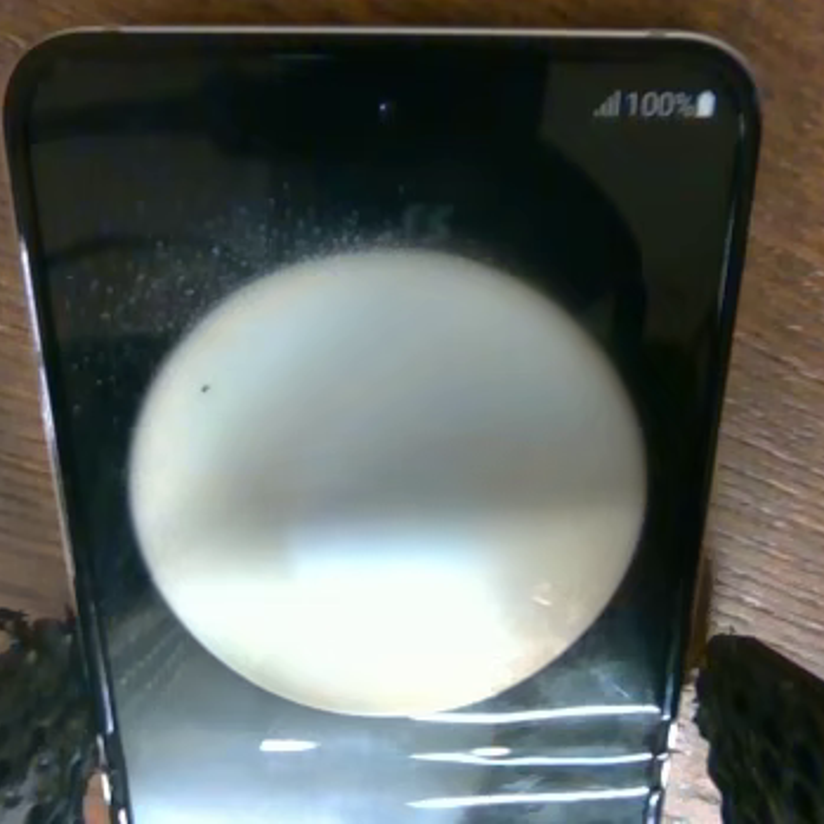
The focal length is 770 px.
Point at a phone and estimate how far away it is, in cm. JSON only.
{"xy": [449, 197], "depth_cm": 7.6}
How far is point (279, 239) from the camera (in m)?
0.077
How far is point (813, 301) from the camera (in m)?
0.089
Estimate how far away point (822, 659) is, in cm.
10.4
